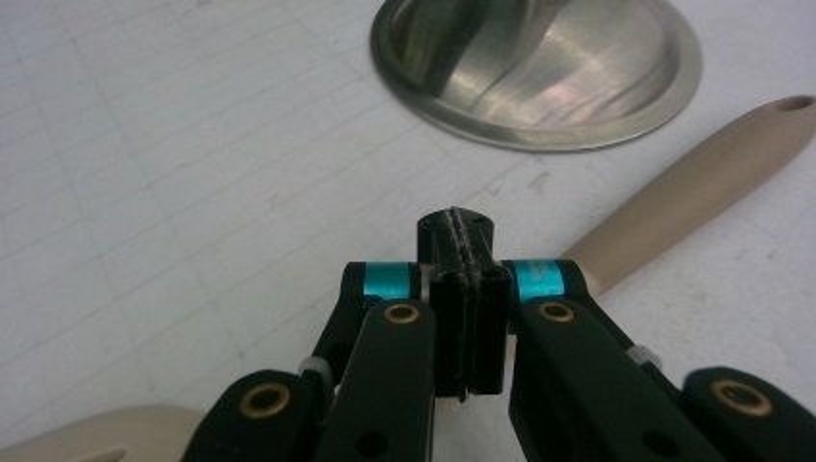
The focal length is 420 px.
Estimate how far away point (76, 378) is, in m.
0.12
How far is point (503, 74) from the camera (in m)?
0.17
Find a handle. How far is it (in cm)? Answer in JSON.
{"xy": [749, 149], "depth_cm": 13.5}
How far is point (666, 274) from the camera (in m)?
0.13
